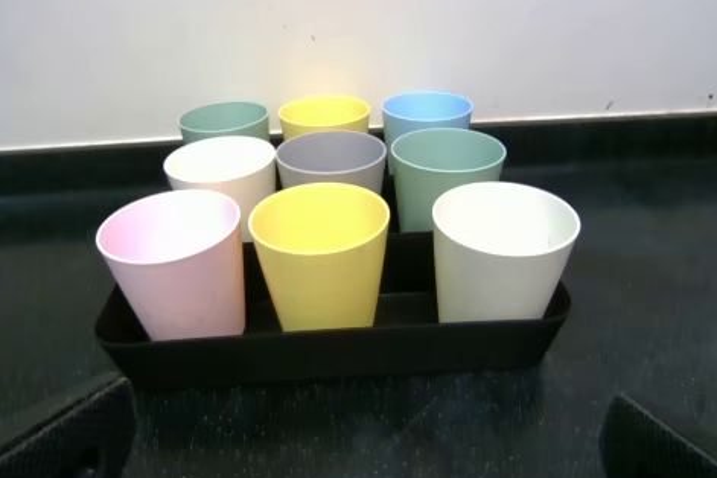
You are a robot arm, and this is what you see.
Query: Suppose a hand passes sideways just in front of the lens, blocking the pink cup located at (168, 239) earlier than the yellow cup located at (317, 223). From which side, left or right, did it enter?
Result: left
Query: A curtain drawn across the picture starting from the left side would cover which first, the yellow cup located at (317, 223) or the pink cup located at (168, 239)?
Result: the pink cup
